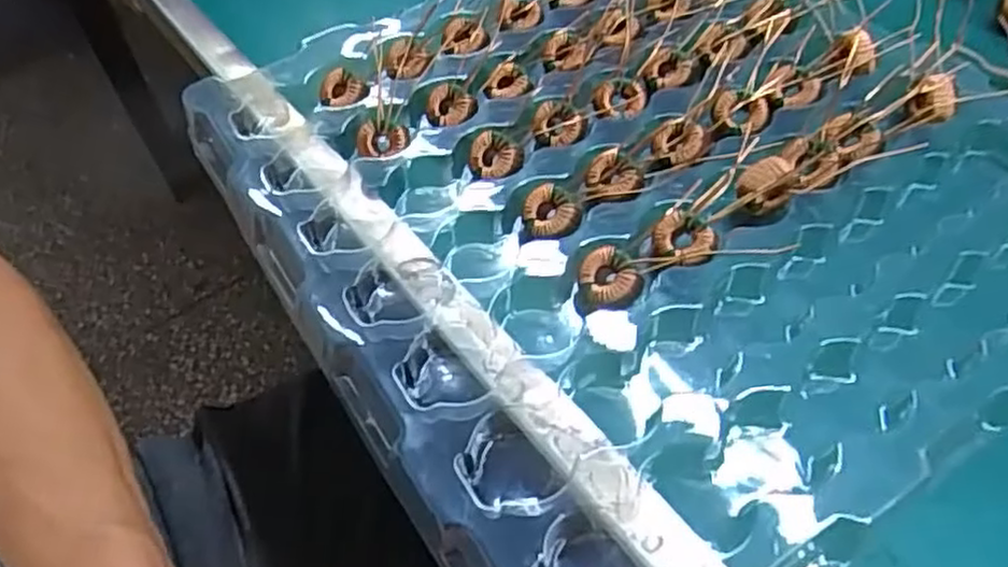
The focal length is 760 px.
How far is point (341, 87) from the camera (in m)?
0.337
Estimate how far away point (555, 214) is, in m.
0.283
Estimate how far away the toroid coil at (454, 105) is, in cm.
33.2
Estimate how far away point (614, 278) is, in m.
0.261
